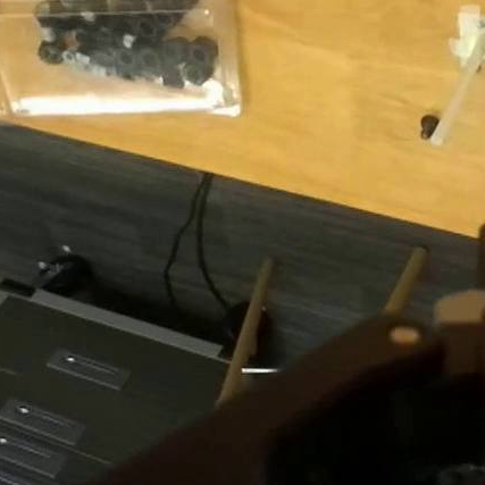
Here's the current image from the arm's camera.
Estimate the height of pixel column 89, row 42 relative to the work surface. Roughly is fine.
Its height is 17 millimeters.
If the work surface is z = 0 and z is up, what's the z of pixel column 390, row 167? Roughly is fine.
Its height is 0 millimeters.
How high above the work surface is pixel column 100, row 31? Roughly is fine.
It's 15 millimeters up.
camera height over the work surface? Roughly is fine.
It's 465 millimeters up.
